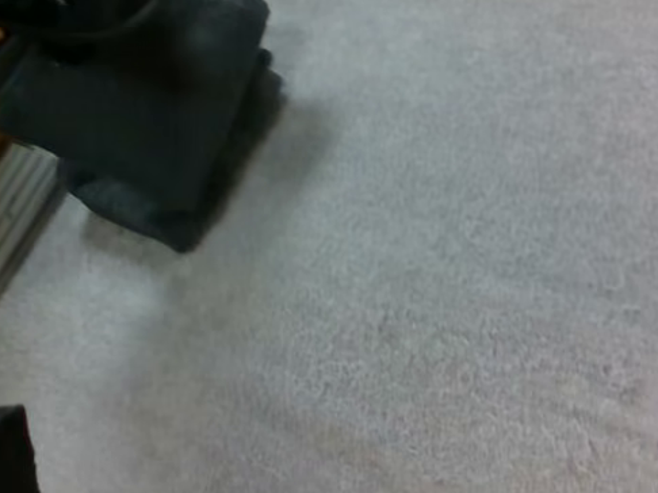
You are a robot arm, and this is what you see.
(1) Where along the depth axis is the point at (402,385), counting from the camera? In m, please.
Solution: 0.438 m
(2) Is the point at (228,428) more distant from the camera than 0.7 m?
Solution: no
(3) Next: the point at (425,67) or the point at (473,443), which is closer to the camera?
Solution: the point at (473,443)
(4) Camera distance of the point at (196,100)? In m, please.
Solution: 0.517 m
(5) Depth to the point at (651,358), please. In m, please.
Solution: 0.384 m
